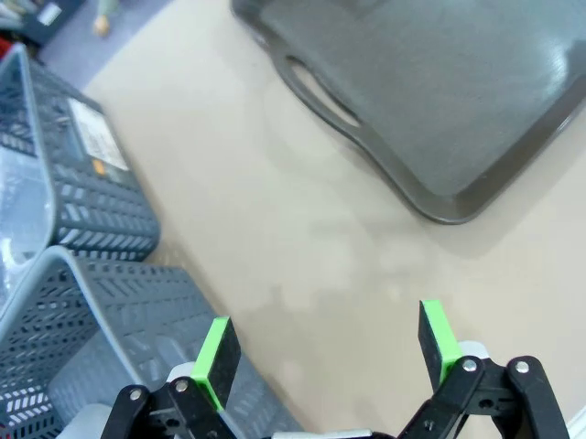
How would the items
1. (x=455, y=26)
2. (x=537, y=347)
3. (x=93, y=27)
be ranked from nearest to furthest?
(x=537, y=347) < (x=455, y=26) < (x=93, y=27)

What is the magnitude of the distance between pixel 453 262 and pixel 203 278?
19.7 cm

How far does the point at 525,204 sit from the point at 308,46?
0.221m

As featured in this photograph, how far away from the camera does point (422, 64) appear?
23.6cm

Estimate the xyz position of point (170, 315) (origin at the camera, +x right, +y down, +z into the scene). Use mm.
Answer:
(-80, 58, 199)

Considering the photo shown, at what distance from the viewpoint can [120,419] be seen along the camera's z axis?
79 millimetres

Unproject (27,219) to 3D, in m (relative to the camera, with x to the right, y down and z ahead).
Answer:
(-0.335, -0.006, 0.319)

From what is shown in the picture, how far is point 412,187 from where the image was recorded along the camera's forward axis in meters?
0.218

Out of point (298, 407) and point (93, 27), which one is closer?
point (298, 407)

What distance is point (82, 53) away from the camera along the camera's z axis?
5.186 ft

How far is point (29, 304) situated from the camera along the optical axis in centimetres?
16.4

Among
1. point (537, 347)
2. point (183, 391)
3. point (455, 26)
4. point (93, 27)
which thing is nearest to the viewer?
point (183, 391)

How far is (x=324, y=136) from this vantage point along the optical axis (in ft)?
0.830

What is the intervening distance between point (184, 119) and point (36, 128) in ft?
0.464

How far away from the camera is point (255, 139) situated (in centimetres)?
26.6

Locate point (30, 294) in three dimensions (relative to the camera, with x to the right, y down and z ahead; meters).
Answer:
(-0.166, 0.044, 0.158)

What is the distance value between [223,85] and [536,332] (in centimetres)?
33.8

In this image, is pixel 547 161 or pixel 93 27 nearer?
pixel 547 161

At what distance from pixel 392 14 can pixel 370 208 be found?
0.177m

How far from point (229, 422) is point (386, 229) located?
0.554ft

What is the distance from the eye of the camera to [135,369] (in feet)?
0.439

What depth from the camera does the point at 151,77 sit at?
29.9 centimetres

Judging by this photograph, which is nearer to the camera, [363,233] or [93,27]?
[363,233]
